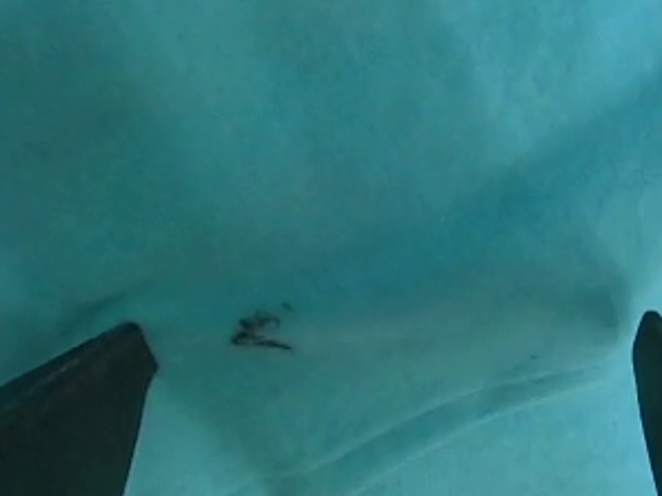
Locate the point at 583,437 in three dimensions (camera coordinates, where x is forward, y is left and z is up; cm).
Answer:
(17.5, -5.2, -3.9)

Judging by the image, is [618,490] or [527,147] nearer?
[527,147]

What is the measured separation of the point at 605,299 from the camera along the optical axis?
158mm

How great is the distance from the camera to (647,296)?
0.158 meters

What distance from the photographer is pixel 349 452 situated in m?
0.169

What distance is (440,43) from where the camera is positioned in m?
0.136

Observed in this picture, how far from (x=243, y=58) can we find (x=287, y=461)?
3.07 inches

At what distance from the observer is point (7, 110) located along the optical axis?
0.133 metres

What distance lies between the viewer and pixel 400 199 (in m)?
0.147

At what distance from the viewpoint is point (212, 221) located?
0.145 metres

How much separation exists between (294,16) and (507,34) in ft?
0.111

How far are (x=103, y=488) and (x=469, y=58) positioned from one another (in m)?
0.086

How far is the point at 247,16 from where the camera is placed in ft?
0.428

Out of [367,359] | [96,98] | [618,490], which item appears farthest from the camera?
[618,490]

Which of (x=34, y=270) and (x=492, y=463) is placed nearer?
(x=34, y=270)

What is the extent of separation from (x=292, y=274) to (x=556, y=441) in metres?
0.067

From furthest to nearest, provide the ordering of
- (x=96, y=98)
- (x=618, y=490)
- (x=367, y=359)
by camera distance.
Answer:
(x=618, y=490) > (x=367, y=359) > (x=96, y=98)

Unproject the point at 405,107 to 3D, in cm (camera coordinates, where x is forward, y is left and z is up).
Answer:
(14.0, -1.2, 2.3)

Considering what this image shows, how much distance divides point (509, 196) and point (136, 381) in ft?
0.231

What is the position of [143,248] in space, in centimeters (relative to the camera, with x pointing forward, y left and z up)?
(14.6, 3.1, 0.0)

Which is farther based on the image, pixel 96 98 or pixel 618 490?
pixel 618 490

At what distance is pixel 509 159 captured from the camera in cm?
14.5

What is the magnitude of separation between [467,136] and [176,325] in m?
0.060
